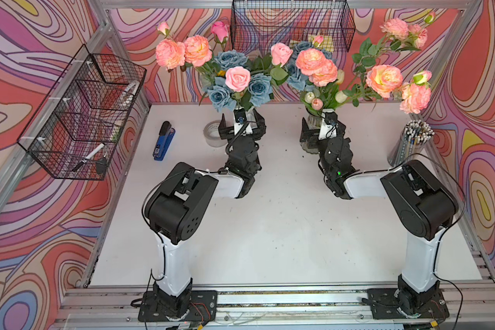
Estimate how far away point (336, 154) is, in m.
0.732
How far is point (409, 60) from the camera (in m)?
1.116
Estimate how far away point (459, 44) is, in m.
1.004
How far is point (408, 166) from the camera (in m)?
0.575
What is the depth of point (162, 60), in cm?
65.1
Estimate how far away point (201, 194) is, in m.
0.530
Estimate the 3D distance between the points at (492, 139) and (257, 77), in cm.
72.9
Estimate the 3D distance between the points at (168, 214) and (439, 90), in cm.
109.3
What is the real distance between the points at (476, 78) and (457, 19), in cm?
23.2
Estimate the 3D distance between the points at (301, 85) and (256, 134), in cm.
19.5
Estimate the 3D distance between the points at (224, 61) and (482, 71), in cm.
79.5
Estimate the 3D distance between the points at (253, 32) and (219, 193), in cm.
63.6
